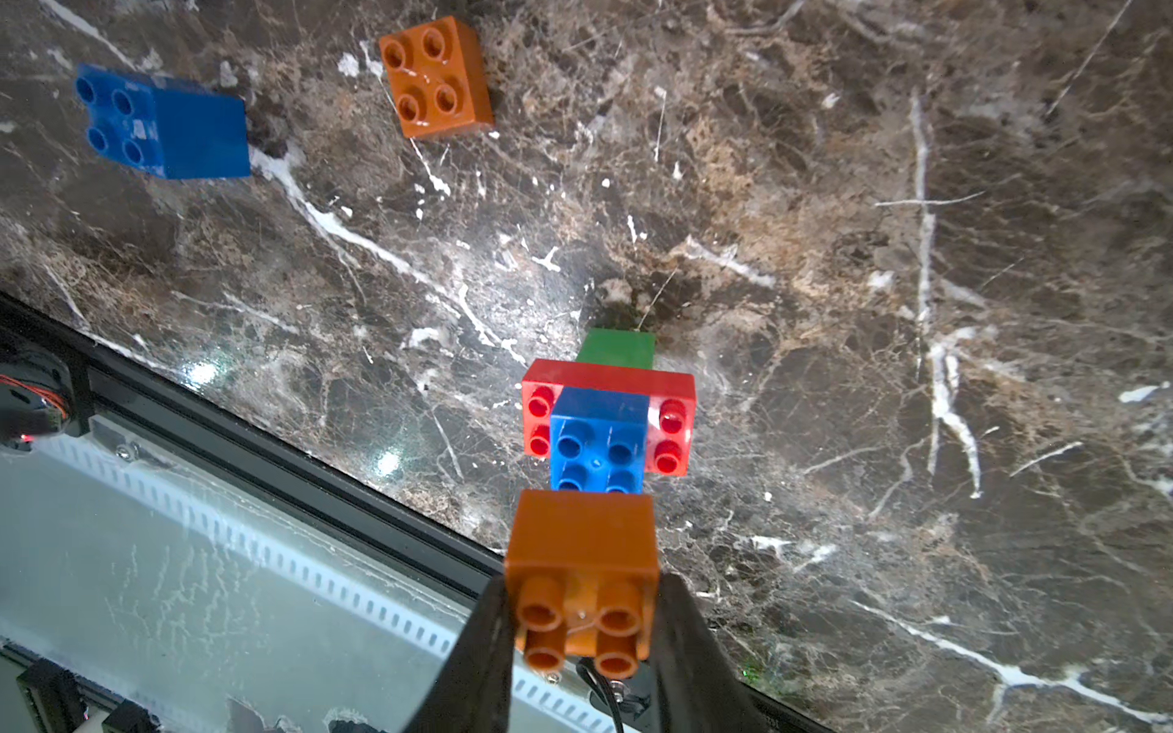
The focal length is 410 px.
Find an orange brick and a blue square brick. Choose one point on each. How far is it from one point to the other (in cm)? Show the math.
Orange brick: pixel (434, 62), depth: about 15.2 cm
Blue square brick: pixel (596, 421), depth: about 13.2 cm
Gap across the image: about 13.5 cm
Depth gap = 15.2 - 13.2 = 2.0 cm
Total distance = sqrt(gap across the image^2 + depth gap^2) = sqrt(13.5^2 + 2.0^2) = 13.6 cm
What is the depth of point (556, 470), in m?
0.14
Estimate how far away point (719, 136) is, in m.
0.16
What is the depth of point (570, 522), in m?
0.09
